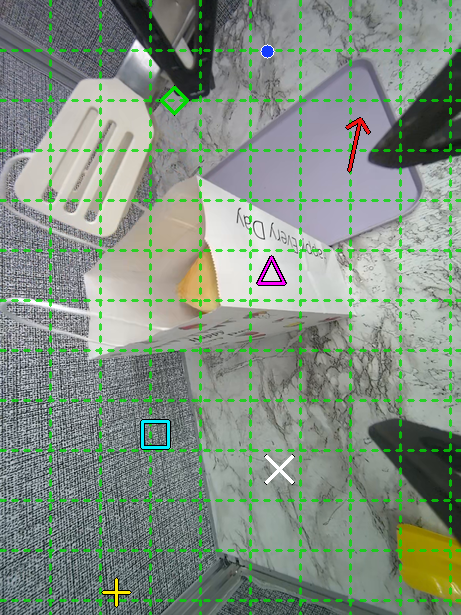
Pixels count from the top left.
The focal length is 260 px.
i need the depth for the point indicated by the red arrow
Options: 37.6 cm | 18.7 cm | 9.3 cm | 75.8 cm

37.6 cm

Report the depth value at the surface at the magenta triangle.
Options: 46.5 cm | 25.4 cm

25.4 cm

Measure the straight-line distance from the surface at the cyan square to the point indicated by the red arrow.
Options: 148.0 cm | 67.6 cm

67.6 cm

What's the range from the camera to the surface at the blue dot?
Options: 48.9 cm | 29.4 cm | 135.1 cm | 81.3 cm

48.9 cm

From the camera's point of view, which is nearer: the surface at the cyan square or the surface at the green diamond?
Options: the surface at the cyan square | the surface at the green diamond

the surface at the cyan square

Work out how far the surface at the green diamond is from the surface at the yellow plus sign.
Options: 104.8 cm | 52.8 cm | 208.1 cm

104.8 cm

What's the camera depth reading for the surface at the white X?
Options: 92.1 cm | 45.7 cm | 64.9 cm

45.7 cm

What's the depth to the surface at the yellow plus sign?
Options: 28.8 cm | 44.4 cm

44.4 cm

